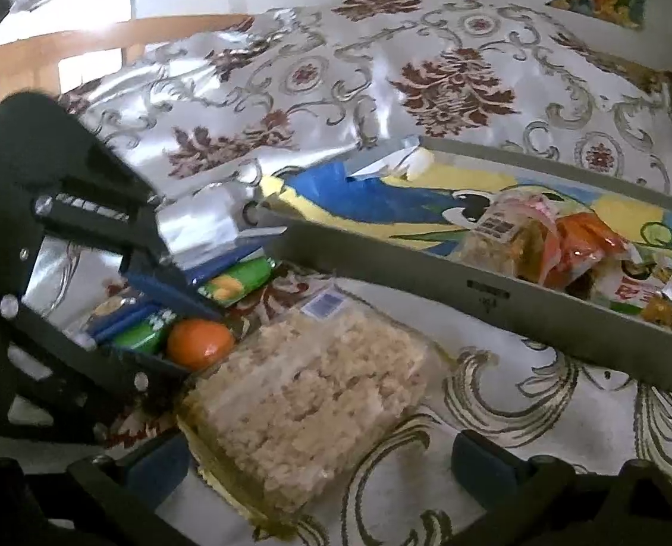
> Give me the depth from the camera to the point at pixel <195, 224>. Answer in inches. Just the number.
11.9
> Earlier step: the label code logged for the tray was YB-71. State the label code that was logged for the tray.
The label code logged for the tray was YB-71.
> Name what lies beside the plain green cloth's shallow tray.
The cloth isn't plain green; it's silvery with a dark red and scrolling pattern.
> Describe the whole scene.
A shiny patterned cloth covers the surface and rises up behind the objects. A clear-wrapped, pale crumbly block sits in front of a shallow tray with a colourful cartoon-like base and some wrapped items in it. Black gripper parts show at the left and along the bottom, near a small round orange object and some green and blue items.
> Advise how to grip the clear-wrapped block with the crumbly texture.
Gently, by its sides, without squeezing hard.
